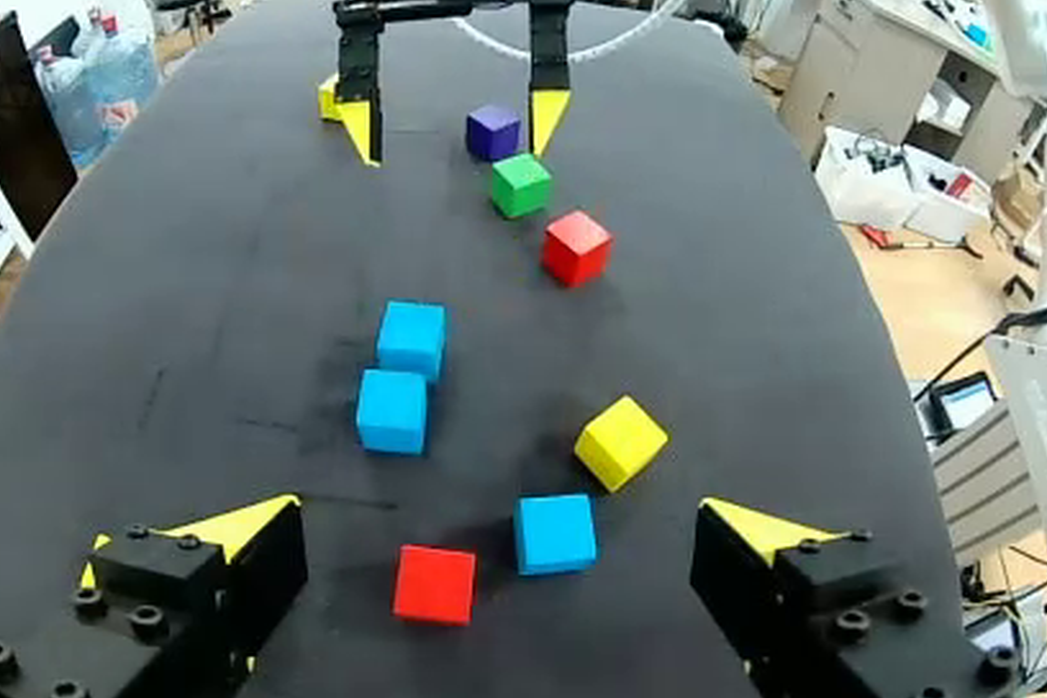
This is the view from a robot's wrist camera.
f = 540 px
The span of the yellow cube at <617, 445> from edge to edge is 40 mm.
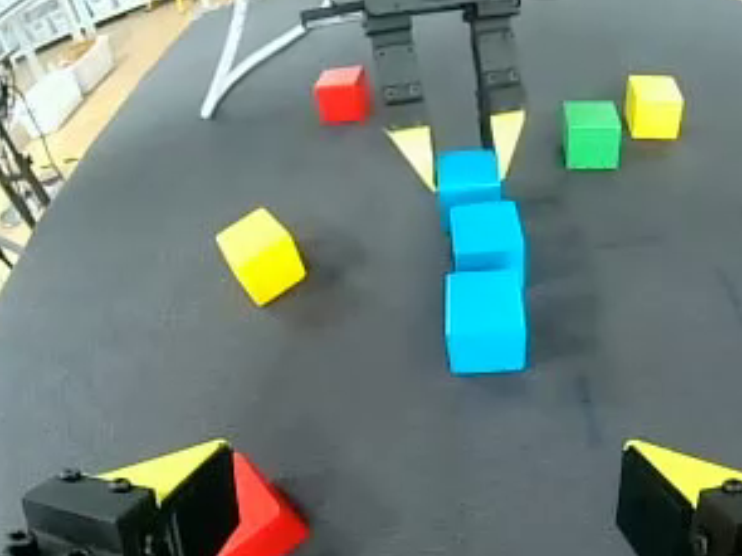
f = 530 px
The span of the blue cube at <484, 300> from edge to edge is 29 mm.
